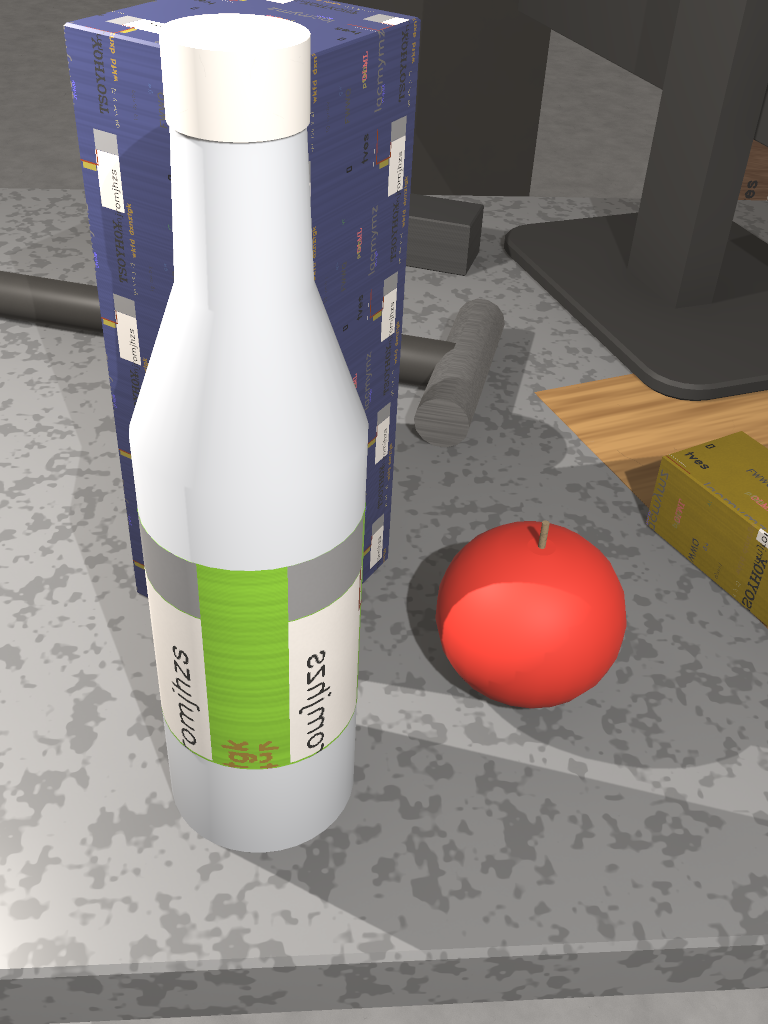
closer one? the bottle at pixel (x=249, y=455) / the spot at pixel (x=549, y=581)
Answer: bottle at pixel (x=249, y=455)
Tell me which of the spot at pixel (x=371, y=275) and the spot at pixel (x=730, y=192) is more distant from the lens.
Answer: spot at pixel (x=730, y=192)
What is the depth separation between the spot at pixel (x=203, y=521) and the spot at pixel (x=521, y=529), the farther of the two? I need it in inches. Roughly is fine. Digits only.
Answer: 5
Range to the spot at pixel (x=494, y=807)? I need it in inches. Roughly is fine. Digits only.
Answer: 14
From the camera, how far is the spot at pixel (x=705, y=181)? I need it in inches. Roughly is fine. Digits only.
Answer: 23
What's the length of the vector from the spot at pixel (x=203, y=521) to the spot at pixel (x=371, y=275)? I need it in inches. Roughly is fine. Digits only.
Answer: 5
